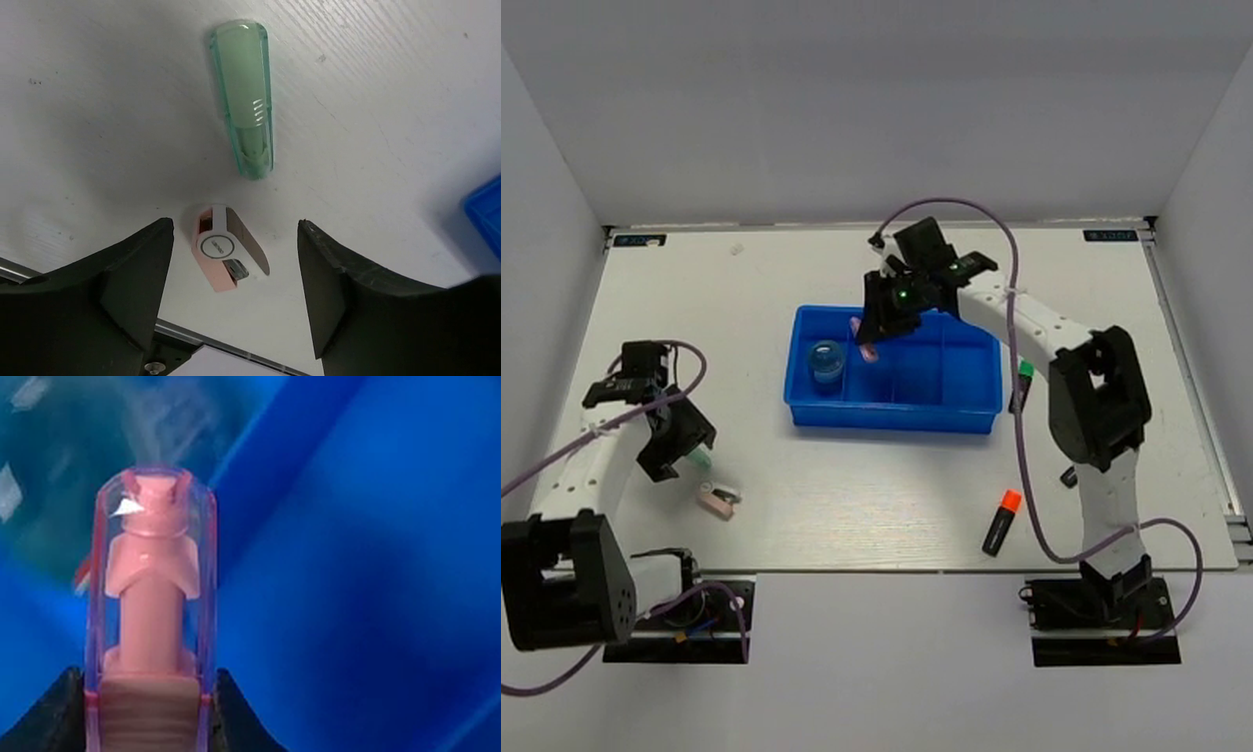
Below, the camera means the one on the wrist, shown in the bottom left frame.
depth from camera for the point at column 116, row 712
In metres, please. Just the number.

0.137

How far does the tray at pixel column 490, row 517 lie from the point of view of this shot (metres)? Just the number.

0.212

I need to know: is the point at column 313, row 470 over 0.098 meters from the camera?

Yes.

